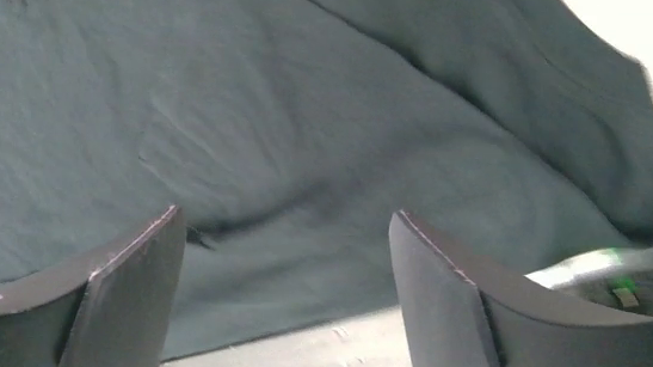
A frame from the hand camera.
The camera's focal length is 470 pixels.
(1) Please report the left/right offset of the black cloth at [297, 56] from the gripper. A rough figure will do. Answer in a sentence.
Solution: Measured sideways from the fingers, the position of the black cloth is 5 millimetres right.
(2) Along the gripper's pointing direction, how far is the fingertip plane from the black cloth? A rough figure will do. Answer in a sentence.
Solution: Ignoring sideways offset, the black cloth is ahead of the fingertips along the tool axis by 140 millimetres.
